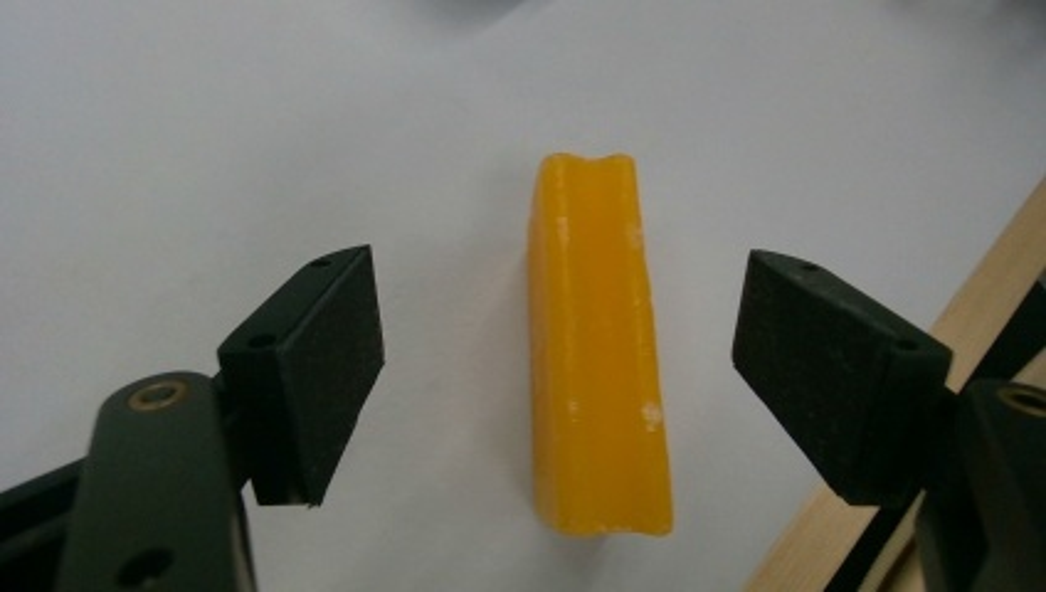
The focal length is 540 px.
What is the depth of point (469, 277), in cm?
21.6
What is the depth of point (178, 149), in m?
0.223
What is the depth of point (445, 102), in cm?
24.2
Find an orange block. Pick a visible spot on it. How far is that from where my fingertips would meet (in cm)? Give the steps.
Where the fingertips would meet: at (571, 305), depth ≈ 11.2 cm
Orange block: at (600, 450), depth ≈ 13.3 cm
Ahead = object depth - fingertip depth = 13.3 - 11.2 = 2.1 cm
Right of the fingertips ≈ 0.9 cm
Down from the fingertips ≈ 3.6 cm
Distance = √(ahead² + right² + down²) = √(2.1² + 0.9² + 3.6²) = 4.3 cm
